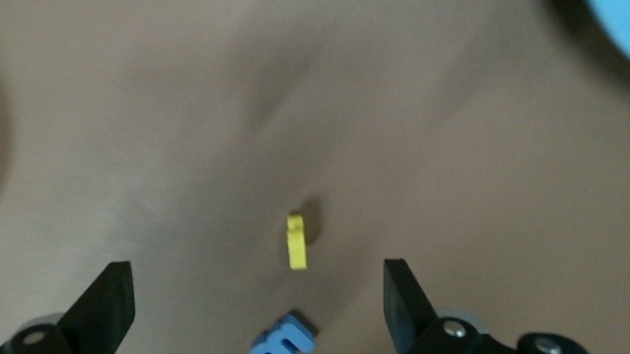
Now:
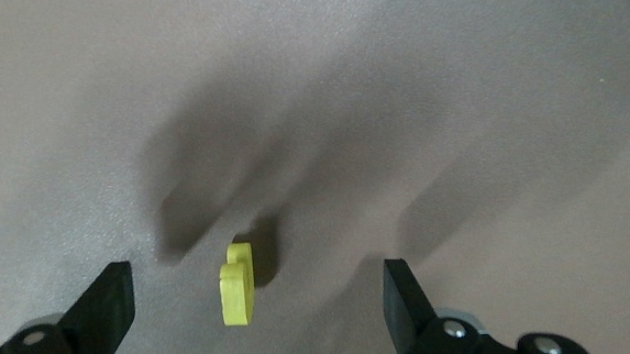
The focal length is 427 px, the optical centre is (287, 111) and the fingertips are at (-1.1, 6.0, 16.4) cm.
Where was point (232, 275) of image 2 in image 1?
[294, 235]
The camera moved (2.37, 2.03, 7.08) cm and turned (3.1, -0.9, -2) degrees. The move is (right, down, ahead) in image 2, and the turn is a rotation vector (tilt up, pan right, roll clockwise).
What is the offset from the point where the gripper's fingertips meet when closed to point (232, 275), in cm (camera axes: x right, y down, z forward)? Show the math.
In image 1: (294, 235)
Lens distortion: small
Without the rotation = (294, 235) rotated by (-3.1, 0.9, 2) degrees = (296, 261)
Parallax in x = 296 − 232 = 64 px
Pixels from centre = 296 − 287 = 9 px
Depth = (focal length × move right − pixels from centre × move ahead) ÷ parallax = (427 × 2.37 − 9 × 7.08) ÷ 64 = (1011.99 − 63.72) ÷ 64 = 948.27 ÷ 64 = 14.8 cm
Right of the camera = (x − centre x) × depth ÷ focal length = (232 − 287) × 14.8 ÷ 427 = -1.9 cm
Down from the camera = (y − centre y) × depth ÷ focal length = (275 − 111) × 14.8 ÷ 427 = 5.7 cm
Offset = (right, down, depth) − fingertips = (-1.9, 5.7, 14.8) − (-1.1, 6.0, 16.4) = (-0.8, -0.3, -1.6) cm
Between the fingers? yes
